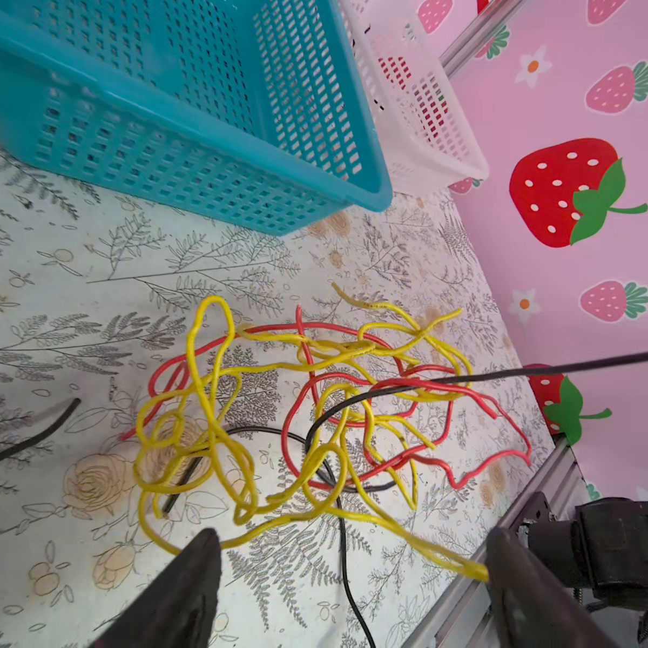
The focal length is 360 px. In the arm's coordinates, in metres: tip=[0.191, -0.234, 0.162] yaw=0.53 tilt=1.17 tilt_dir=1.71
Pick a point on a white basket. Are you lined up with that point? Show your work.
White basket: at (431, 149)
Where the gripper would land if it went straight down: (155, 568)
Gap right in the image ≈ 0.144 m
Gap up in the image ≈ 0.360 m
Image right, in the arm's axes = (cos(yaw), sin(yaw)) = (cos(0.53), sin(0.53)) = (0.863, 0.506)
Image up, in the arm's axes = (-sin(yaw), cos(yaw)) = (-0.506, 0.863)
Move = gap right · image right + gap up · image up = 0.144 · (0.863, 0.506) + 0.360 · (-0.506, 0.863) = (-0.058, 0.384) m
Target = tip + move = (0.191, -0.234) + (-0.058, 0.384) = (0.133, 0.150) m
Distance to move = √((-0.058)² + 0.384²) = 0.388 m
Lined up (within 0.02 m)? 0.388 ≥ 0.02, so no
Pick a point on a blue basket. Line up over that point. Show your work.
Blue basket: at (250, 142)
Where the gripper would land if it went straight down: (155, 568)
Gap right in the image ≈ -0.036 m (measured parallel to the ground, though from here the point appears right of the landing spot)
Gap up in the image ≈ 0.182 m
Image right, in the arm's axes = (cos(yaw), sin(yaw)) = (cos(0.53), sin(0.53)) = (0.863, 0.506)
Image up, in the arm's axes = (-sin(yaw), cos(yaw)) = (-0.506, 0.863)
Move = gap right · image right + gap up · image up = -0.036 · (0.863, 0.506) + 0.182 · (-0.506, 0.863) = (-0.123, 0.139) m
Target = tip + move = (0.191, -0.234) + (-0.123, 0.139) = (0.068, -0.095) m
Distance to move = √((-0.123)² + 0.139²) = 0.186 m
Lined up already (within 0.02 m)? 0.186 ≥ 0.02, so no
